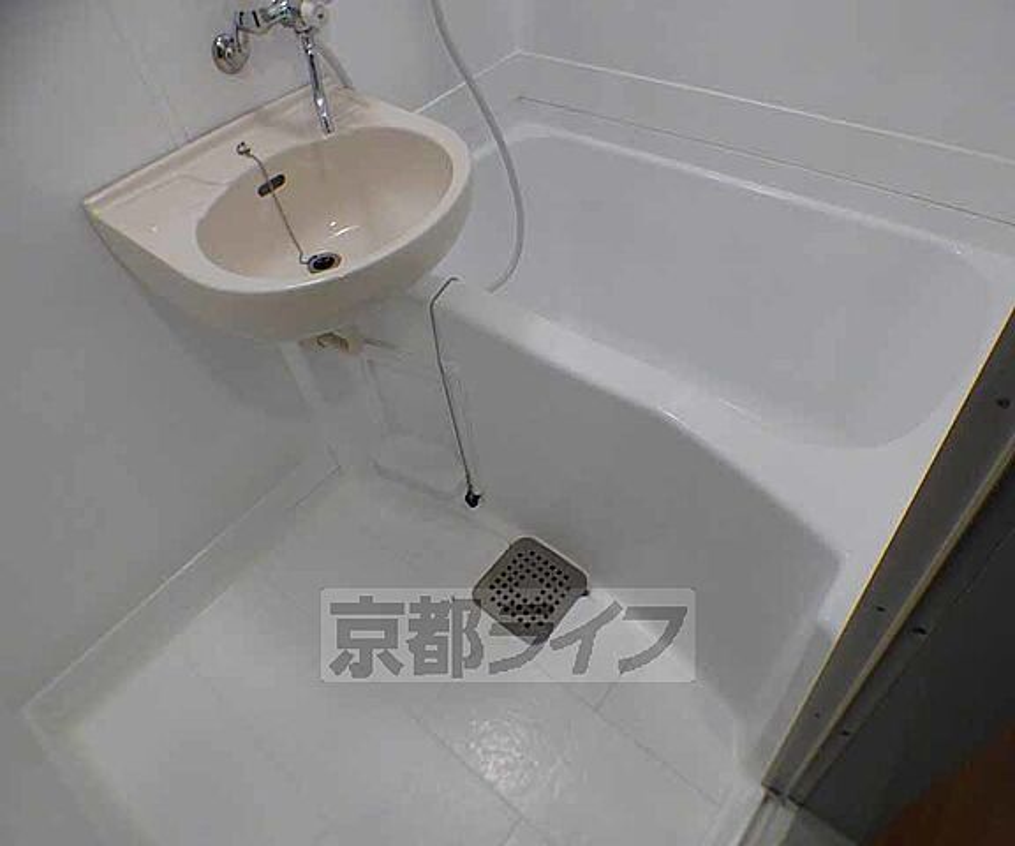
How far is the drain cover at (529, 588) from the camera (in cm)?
116.7
